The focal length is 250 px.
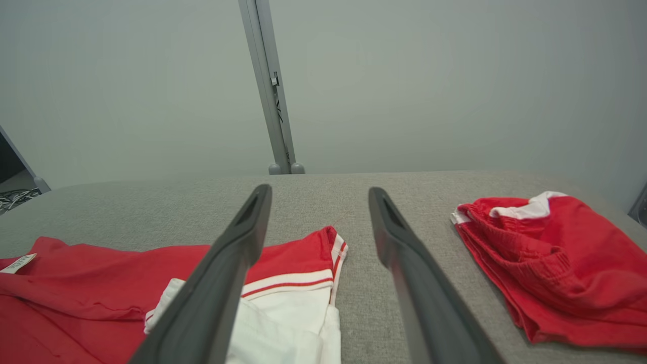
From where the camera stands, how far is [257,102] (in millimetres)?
662

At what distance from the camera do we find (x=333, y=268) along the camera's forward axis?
234mm

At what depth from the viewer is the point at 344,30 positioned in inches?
21.34

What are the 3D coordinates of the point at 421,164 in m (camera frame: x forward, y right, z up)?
(0.685, 0.279, 0.042)

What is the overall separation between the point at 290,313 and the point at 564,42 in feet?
2.382

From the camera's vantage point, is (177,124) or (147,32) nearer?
(147,32)

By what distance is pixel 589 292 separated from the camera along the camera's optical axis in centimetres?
16.1

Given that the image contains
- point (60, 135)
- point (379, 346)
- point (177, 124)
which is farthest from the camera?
point (60, 135)

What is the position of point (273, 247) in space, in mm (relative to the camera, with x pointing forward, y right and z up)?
(255, -49, -71)

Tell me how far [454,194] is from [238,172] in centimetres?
63.2

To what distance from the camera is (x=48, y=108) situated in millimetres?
752

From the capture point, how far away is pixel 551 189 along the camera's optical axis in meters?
0.342

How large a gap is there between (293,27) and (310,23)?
1.55 inches

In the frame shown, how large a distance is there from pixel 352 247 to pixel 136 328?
21.0 cm

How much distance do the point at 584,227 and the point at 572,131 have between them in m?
0.532

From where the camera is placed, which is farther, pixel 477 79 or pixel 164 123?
pixel 164 123

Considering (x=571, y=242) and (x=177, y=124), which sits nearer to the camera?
(x=571, y=242)

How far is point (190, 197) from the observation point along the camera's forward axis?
40.4 cm

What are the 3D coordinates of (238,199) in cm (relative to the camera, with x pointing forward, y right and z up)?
(38.1, -12.8, -3.1)

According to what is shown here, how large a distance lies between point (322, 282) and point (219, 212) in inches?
8.09

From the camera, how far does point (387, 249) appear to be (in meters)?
0.081

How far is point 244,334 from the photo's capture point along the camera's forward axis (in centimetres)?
17.5

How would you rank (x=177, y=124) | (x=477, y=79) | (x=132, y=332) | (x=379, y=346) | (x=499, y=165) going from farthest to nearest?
(x=177, y=124), (x=499, y=165), (x=477, y=79), (x=132, y=332), (x=379, y=346)
